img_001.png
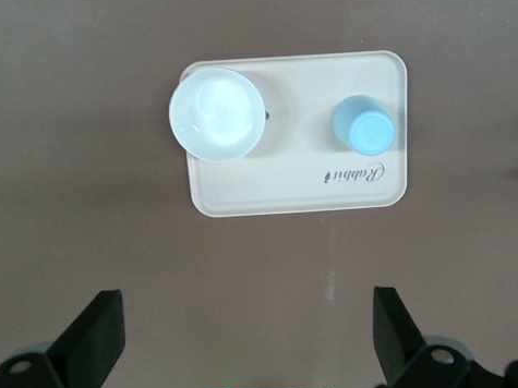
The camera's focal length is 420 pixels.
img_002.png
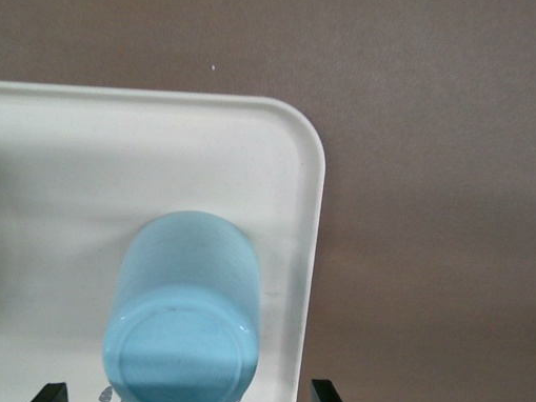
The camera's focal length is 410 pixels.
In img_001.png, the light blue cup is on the right.
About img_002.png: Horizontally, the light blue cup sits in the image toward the left.
